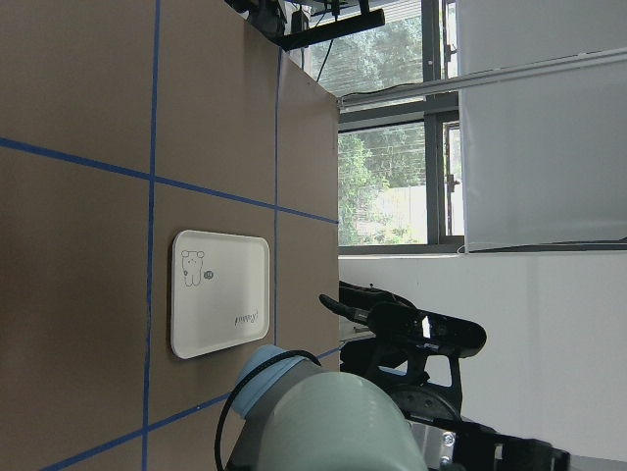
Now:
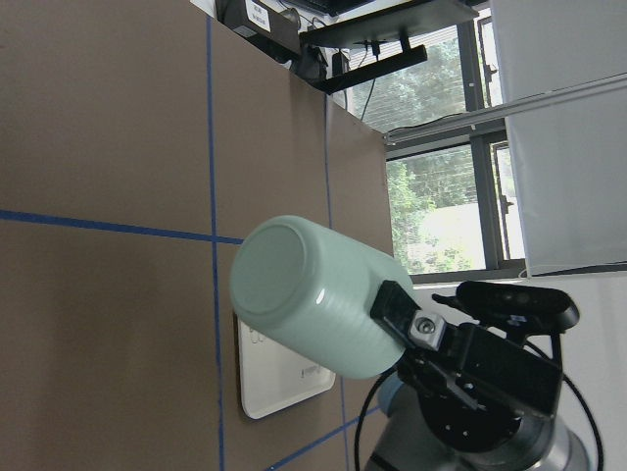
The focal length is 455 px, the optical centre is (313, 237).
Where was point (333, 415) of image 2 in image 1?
hidden
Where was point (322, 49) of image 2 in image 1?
[282, 4]
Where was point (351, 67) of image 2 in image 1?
[310, 25]
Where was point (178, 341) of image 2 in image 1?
[108, 275]
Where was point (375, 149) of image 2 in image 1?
[328, 112]
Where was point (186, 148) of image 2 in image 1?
[127, 81]
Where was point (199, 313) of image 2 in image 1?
[131, 250]
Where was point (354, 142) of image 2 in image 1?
[306, 102]
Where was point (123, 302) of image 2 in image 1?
[50, 229]
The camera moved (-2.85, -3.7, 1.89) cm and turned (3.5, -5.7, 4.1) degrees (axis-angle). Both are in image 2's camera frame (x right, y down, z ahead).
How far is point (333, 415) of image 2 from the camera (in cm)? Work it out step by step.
Same point in image 1: hidden, so can't triangulate
Depth by eye ≈ 99.9 cm
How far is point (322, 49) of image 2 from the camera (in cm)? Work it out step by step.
Same point in image 1: (282, 4)
Lens distortion: small
With the camera's turn undone = (282, 4) rotated by (-3.5, 5.7, -4.1) degrees = (312, 40)
Parallax in x = 312 - 322 = -10 px
Pixels from centre = 312 - 313 = -1 px
Depth = (focal length * move right - pixels from centre * move ahead) / parallax = (455 * (-2.85) - (-1) * 1.89) / (-10) = (-1296.75 - (-1.89)) / (-10) = -1294.86 / (-10) = 129.5 cm
